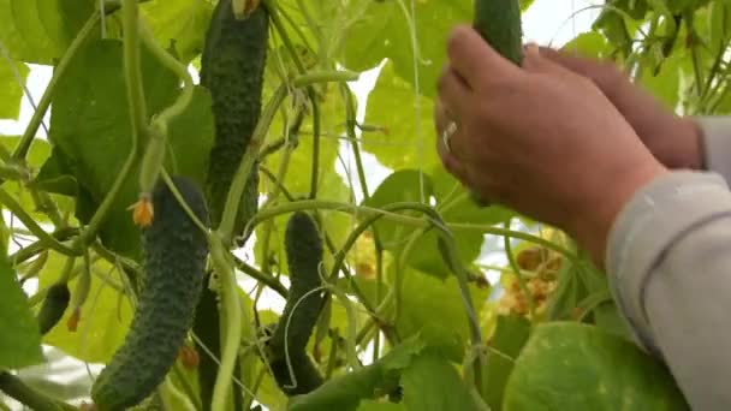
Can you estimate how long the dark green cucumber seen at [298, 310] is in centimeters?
About 11.4 centimetres.

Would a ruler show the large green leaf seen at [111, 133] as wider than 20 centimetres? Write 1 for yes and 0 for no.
0

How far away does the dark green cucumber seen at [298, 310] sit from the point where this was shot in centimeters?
About 104.5 centimetres.

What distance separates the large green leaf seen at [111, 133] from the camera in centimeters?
About 96.0 centimetres.

